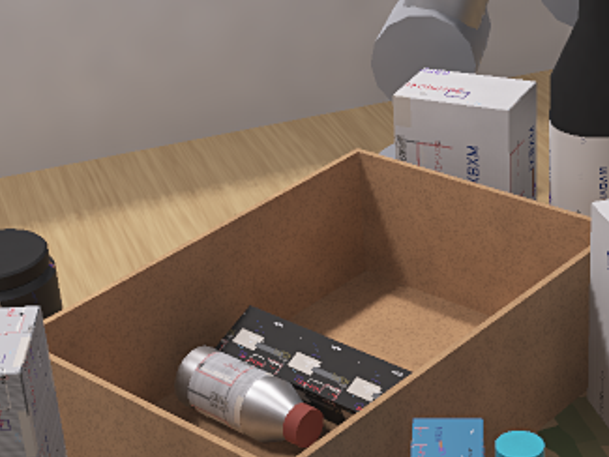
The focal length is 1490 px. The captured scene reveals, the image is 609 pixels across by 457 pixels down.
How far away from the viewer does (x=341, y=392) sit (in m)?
1.09

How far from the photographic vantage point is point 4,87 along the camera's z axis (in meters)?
1.53

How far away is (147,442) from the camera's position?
38.03 inches

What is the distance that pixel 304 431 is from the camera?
3.521ft

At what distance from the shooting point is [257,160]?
156.1 cm

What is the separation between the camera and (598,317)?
1080 mm
